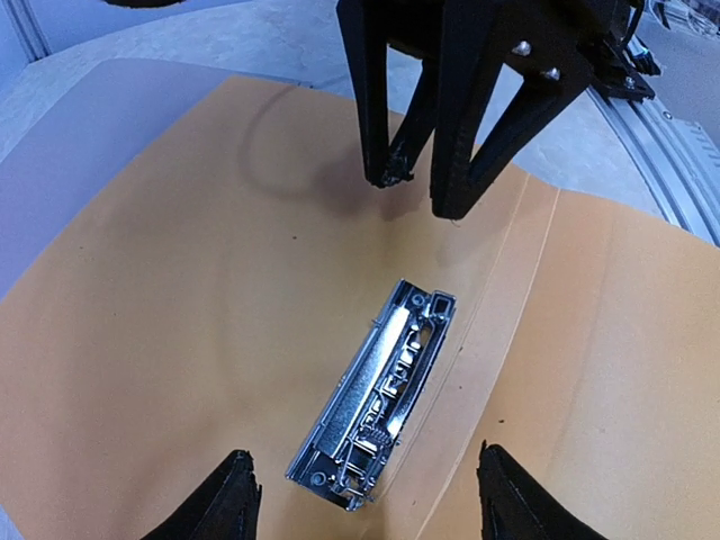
What depth does the camera see pixel <468, 115> at? Along the camera's viewing axis, pixel <468, 115> is 11.0 cm out.
Is pixel <440, 412> at a shallower depth than pixel <693, 288>? (yes/no) yes
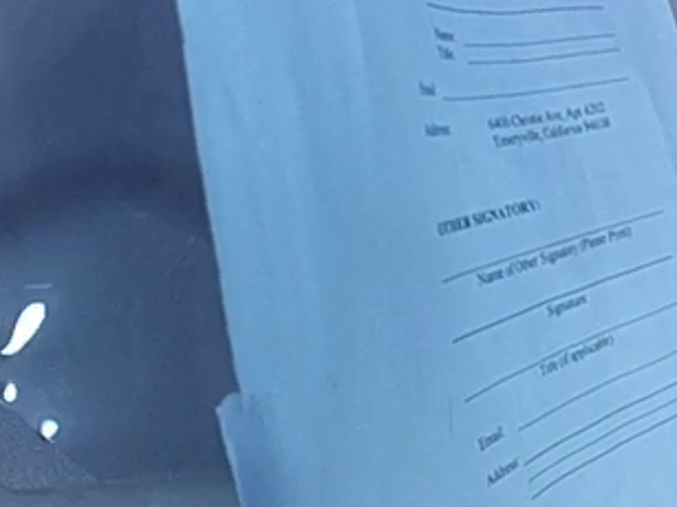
What depth does the camera see pixel <54, 126> at? Along the camera's viewing axis, pixel <54, 126> is 18.5 cm out.
Is pixel <40, 413> at a shallower depth than pixel <594, 221>? (yes/no) yes
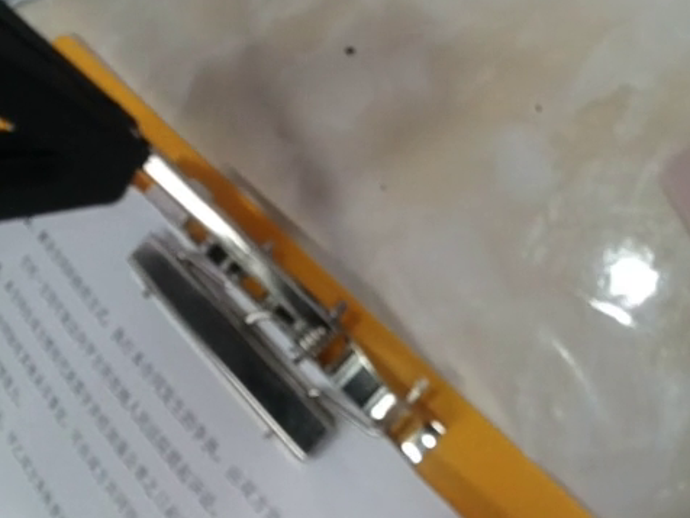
What depth does the camera see pixel <379, 206> at? Along the camera's viewing axis, pixel <379, 206> is 16.1 cm out.
Is pixel <481, 436> at a shallower depth than pixel <309, 212>? (yes/no) yes
